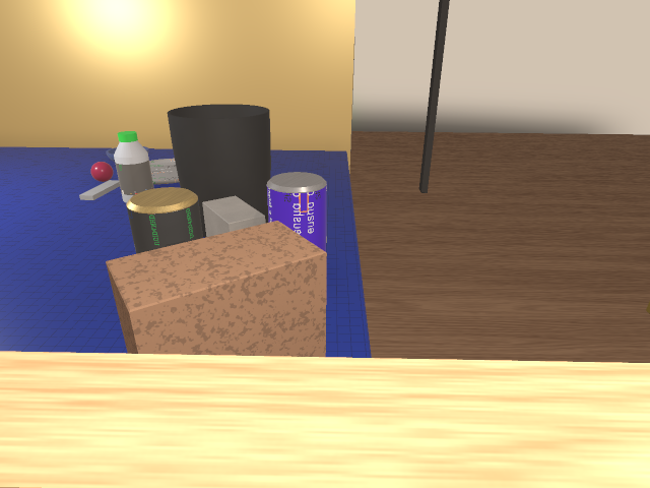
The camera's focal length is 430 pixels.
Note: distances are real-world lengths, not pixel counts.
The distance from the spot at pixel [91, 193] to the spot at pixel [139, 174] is 11.1cm.
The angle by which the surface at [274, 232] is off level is 0°.
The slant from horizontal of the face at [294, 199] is 90°.
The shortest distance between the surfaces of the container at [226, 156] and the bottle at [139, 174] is 12.4cm.
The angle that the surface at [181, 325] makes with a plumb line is 0°.
